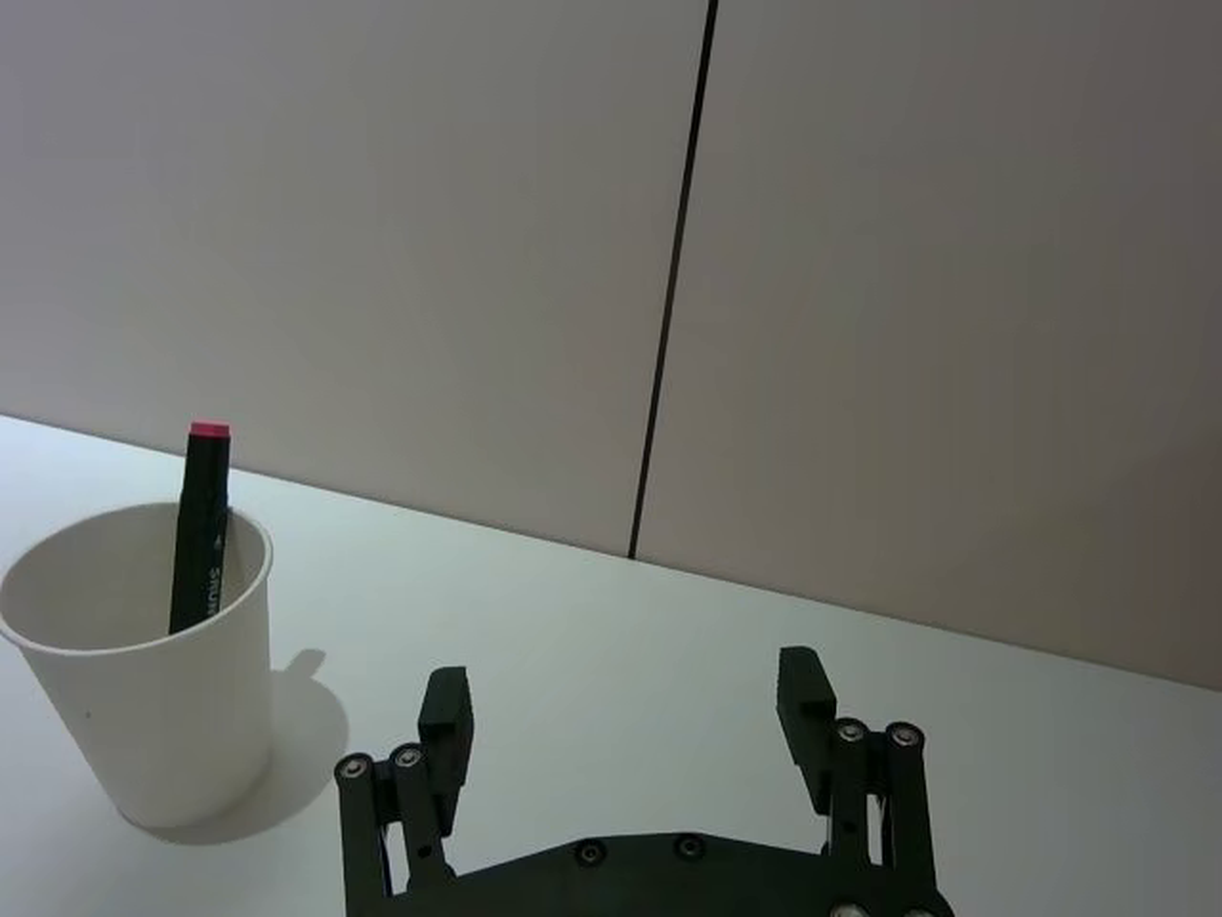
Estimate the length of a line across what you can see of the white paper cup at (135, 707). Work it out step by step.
True span ~ 13.0 cm
Edges: (134, 822), (137, 507)
Apparent span = sqrt((137 - 134)**2 + (822 - 507)**2) = 315 px
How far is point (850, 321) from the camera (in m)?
0.393
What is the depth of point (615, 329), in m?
0.429
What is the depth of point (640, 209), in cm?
39.3
